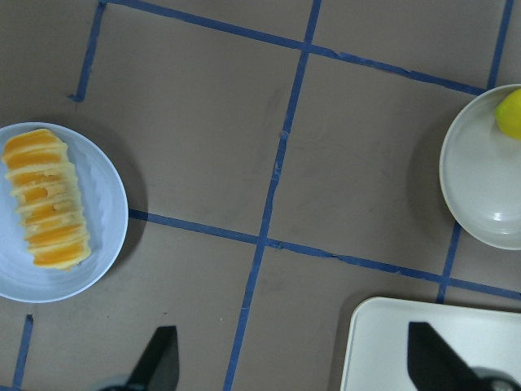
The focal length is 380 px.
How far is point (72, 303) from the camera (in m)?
0.451
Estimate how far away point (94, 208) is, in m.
0.445
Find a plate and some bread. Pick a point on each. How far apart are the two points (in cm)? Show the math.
Plate: at (480, 159), depth ≈ 47.1 cm
Bread: at (42, 177), depth ≈ 39.9 cm
Gap across the image ≈ 50.4 cm
Depth gap = 47.1 - 39.9 = 7.2 cm
Distance = √(gap across the image² + depth gap²) = √(50.4² + 7.2²) = 50.9 cm
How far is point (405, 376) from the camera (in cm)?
48.0
